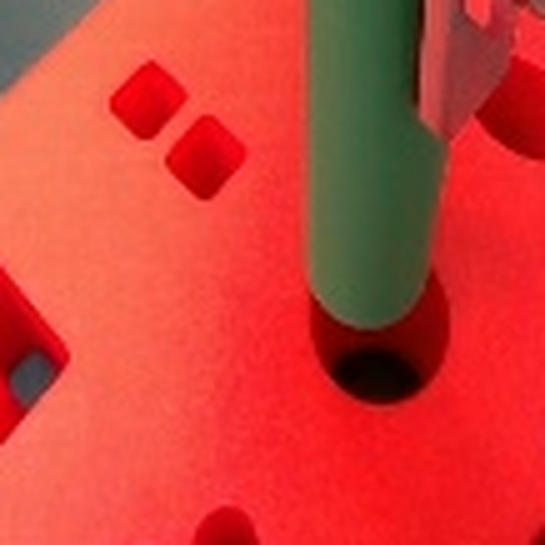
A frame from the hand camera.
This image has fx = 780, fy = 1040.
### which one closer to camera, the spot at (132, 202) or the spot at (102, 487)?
It looks like the spot at (102, 487) is nearer.

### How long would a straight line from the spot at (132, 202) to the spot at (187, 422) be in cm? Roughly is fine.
About 5 cm apart.

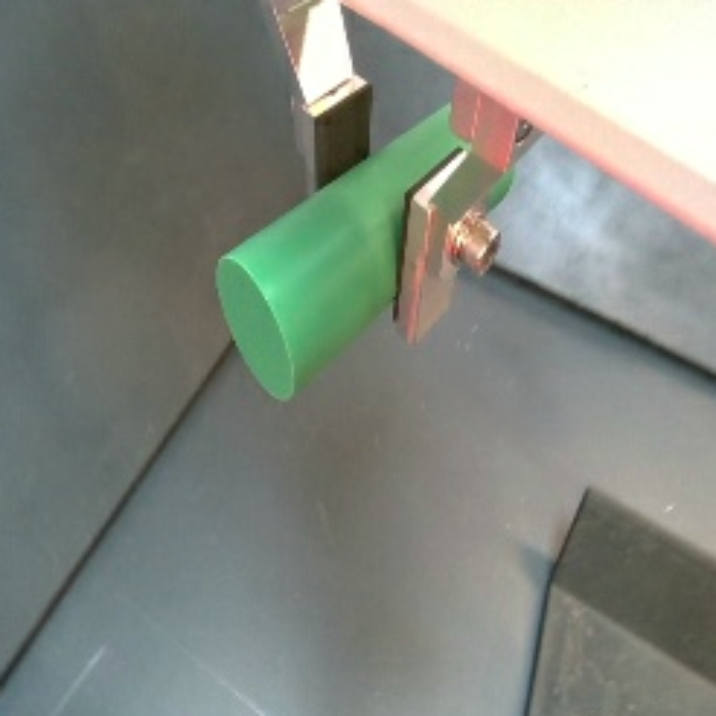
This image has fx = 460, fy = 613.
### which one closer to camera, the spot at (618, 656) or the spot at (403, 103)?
It looks like the spot at (618, 656) is nearer.

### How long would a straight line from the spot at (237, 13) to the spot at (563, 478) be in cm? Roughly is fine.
About 30 cm apart.

